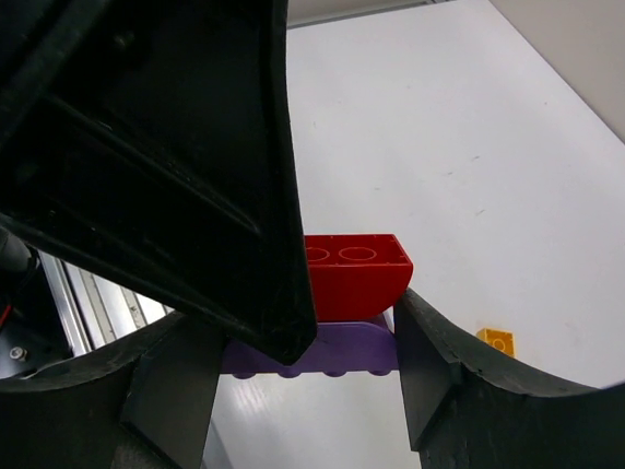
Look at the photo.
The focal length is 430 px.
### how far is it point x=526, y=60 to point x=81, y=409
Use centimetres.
About 81 cm, straight-line.

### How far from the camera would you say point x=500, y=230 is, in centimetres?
It's 52 cm away.

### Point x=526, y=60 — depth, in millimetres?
702 mm.

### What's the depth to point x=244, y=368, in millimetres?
The depth is 140 mm.

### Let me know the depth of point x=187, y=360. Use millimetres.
The camera is 109 mm from point x=187, y=360.

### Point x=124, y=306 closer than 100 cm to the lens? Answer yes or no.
Yes.

